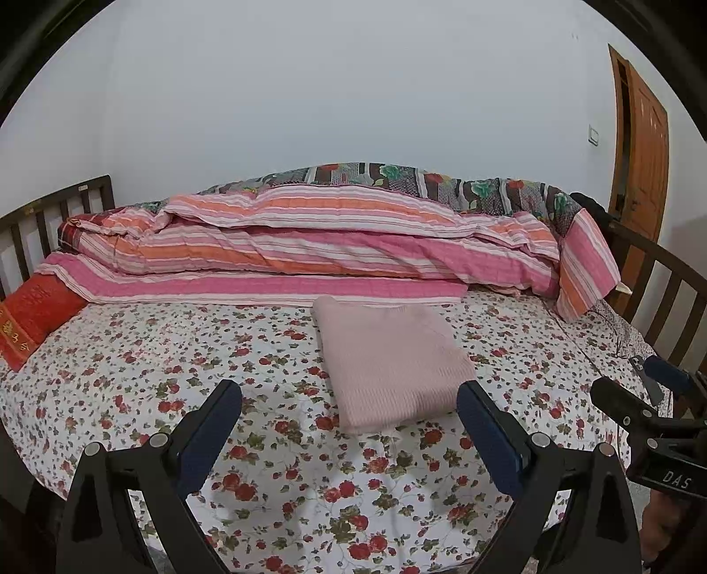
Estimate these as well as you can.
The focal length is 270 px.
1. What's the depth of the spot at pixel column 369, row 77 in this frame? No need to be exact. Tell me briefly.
621 millimetres, roughly.
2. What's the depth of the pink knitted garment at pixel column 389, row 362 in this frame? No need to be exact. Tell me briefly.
352 millimetres, roughly.
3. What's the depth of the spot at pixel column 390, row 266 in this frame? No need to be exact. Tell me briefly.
619 millimetres, roughly.
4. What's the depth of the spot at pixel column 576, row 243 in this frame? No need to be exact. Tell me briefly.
527 millimetres, roughly.
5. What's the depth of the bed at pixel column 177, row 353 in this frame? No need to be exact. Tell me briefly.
391 millimetres, roughly.
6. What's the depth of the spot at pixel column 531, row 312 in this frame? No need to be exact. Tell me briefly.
588 millimetres, roughly.
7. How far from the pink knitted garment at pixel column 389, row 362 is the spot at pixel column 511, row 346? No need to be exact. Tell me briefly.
Around 286 millimetres, point to point.
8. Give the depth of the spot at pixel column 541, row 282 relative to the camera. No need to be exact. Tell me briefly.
It's about 633 millimetres away.
